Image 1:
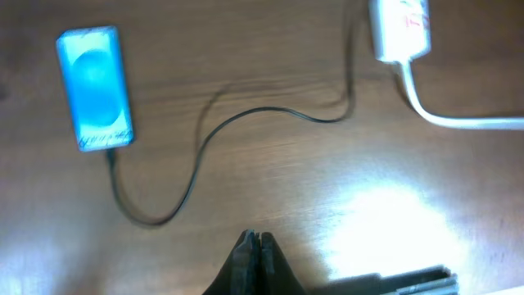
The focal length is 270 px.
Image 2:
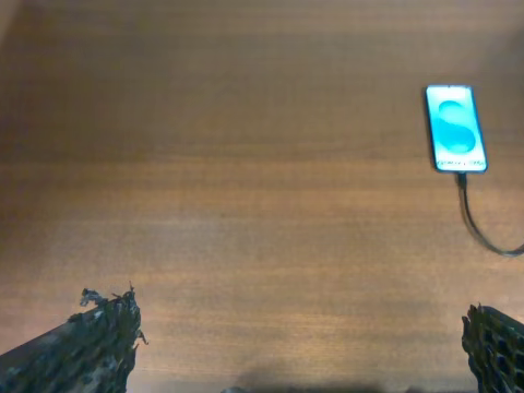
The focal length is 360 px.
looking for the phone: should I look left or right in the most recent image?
right
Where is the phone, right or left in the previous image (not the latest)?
left
